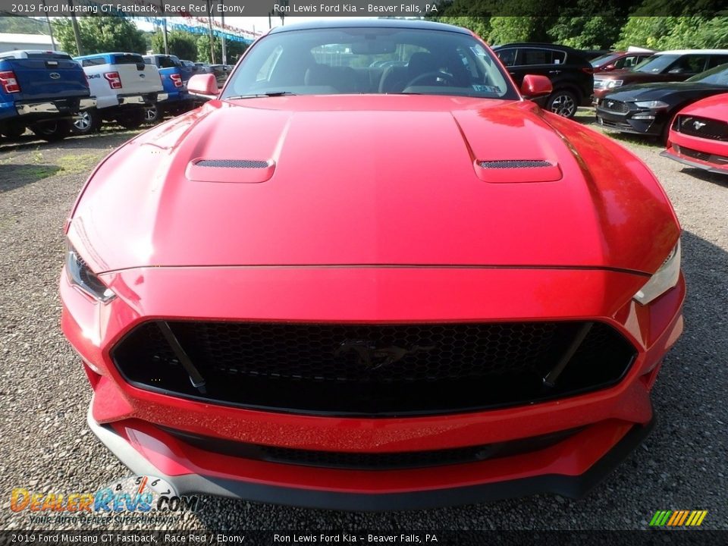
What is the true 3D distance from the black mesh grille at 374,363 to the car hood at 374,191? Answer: 54 centimeters
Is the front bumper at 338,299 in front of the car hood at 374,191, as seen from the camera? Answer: yes
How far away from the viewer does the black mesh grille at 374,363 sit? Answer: 169 centimeters
